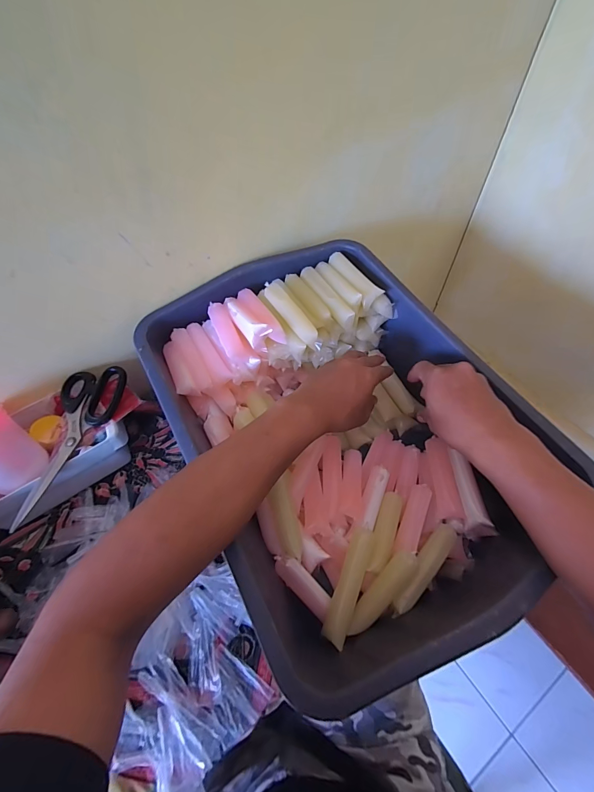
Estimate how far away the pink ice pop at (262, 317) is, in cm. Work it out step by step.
Edges: (241, 290), (285, 343)
Actual span ≈ 9.5 cm
Apparent span = √((285 - 241)² + (343 - 290)²) = 69 px
Focal length ≈ 350 px
Distance = focal length × actual span / apparent span = 350 × 9.5 / 69 = 48.2 cm
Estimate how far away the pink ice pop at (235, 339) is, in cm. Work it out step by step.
Edges: (209, 305), (254, 372)
Actual span ≈ 11.2 cm
Apparent span = √((254 - 209)² + (372 - 305)²) = 81 px
Distance = focal length × actual span / apparent span = 350 × 11.2 / 81 = 48.4 cm
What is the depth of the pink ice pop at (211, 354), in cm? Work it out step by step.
Edges: (188, 325), (226, 383)
Actual span ≈ 9.6 cm
Apparent span = √((226 - 188)² + (383 - 325)²) = 69 px
Distance = focal length × actual span / apparent span = 350 × 9.6 / 69 = 48.7 cm
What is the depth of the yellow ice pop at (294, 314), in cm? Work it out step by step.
Edges: (267, 284), (313, 345)
Actual span ≈ 10.5 cm
Apparent span = √((313 - 267)² + (345 - 284)²) = 76 px
Distance = focal length × actual span / apparent span = 350 × 10.5 / 76 = 48.4 cm
